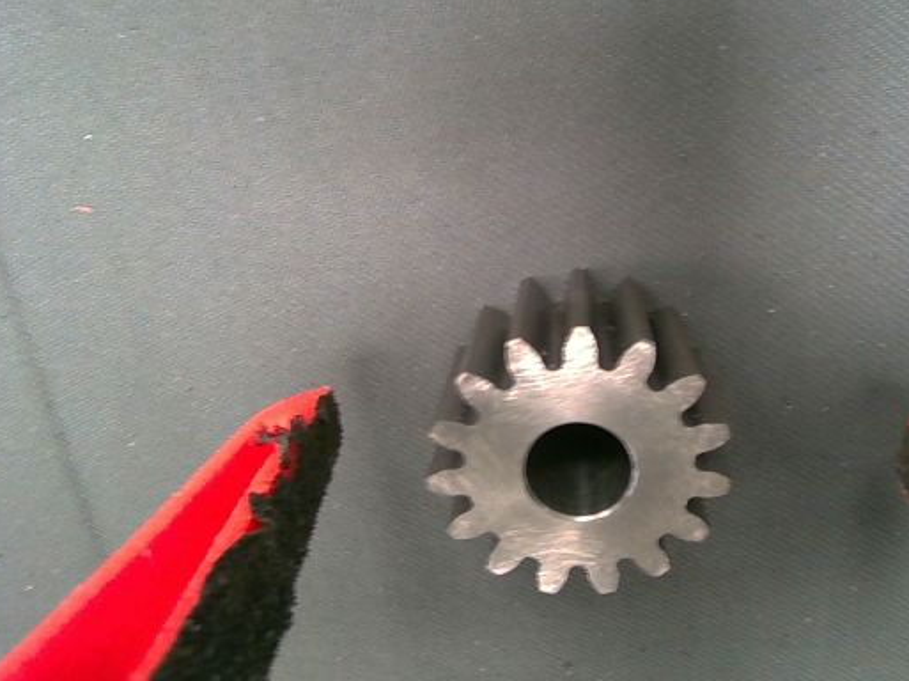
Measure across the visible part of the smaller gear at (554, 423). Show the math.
Real size ≈ 4.1 cm
Edges: (454, 381), (724, 494)
Size in pixels = sqrt((724 - 454)^2 + (494 - 381)^2) = 293 px
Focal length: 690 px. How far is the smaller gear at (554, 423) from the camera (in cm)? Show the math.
Distance = focal length * real size / size in pixels = 690 * 4.1 / 293 = 9.7 cm
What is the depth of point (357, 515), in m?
0.127
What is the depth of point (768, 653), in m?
0.137
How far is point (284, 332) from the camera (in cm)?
11.6
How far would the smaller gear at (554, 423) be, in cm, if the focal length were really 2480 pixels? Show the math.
Distance = focal length * real size / size in pixels = 2480 * 4.1 / 293 = 34.7 cm
